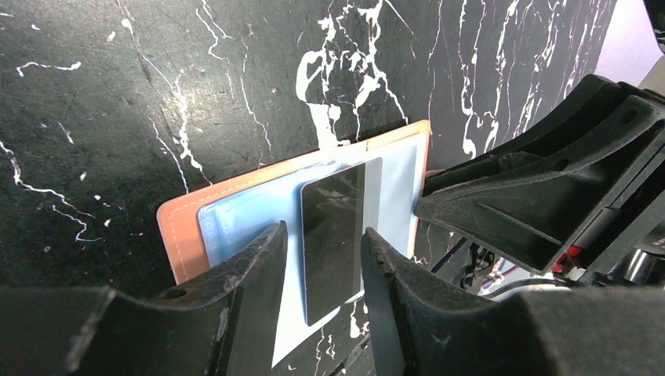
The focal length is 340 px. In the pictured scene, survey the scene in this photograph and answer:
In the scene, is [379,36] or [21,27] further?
[379,36]

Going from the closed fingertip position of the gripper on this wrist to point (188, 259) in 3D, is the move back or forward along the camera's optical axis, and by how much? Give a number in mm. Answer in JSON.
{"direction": "back", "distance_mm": 22}

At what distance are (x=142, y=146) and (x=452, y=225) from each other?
0.17 metres

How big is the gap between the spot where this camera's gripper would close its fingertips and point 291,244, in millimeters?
21

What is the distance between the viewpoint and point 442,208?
0.677 ft

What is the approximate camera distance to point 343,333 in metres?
0.24

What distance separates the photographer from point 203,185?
0.408 feet

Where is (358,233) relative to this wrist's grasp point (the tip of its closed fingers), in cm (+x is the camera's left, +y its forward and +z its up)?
(-2.1, 4.4, -0.6)

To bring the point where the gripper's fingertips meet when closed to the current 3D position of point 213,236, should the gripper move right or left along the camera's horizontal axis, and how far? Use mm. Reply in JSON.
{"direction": "left", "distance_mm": 41}

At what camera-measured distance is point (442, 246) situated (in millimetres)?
312

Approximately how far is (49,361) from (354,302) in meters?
0.21

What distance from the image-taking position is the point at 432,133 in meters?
0.23

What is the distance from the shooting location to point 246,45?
0.385 ft

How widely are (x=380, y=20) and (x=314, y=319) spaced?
163mm

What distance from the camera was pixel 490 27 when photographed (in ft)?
0.77

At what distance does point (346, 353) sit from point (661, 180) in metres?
0.21

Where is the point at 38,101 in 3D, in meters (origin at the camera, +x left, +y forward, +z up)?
(0.073, 0.085, 0.023)

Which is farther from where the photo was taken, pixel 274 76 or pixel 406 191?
pixel 406 191

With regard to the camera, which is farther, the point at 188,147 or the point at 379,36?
the point at 379,36

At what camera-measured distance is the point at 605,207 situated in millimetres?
166

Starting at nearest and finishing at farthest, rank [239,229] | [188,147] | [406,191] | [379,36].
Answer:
[188,147] → [239,229] → [379,36] → [406,191]

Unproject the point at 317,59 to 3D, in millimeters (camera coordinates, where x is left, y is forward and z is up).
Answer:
(3, 141, 55)

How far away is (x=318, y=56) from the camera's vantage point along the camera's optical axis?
0.14 metres

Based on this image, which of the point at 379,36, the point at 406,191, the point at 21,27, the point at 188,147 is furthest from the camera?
the point at 406,191

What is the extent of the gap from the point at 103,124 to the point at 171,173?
2.5 centimetres

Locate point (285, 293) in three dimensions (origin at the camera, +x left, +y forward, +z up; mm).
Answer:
(21, 172, -52)

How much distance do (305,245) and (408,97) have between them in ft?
0.34
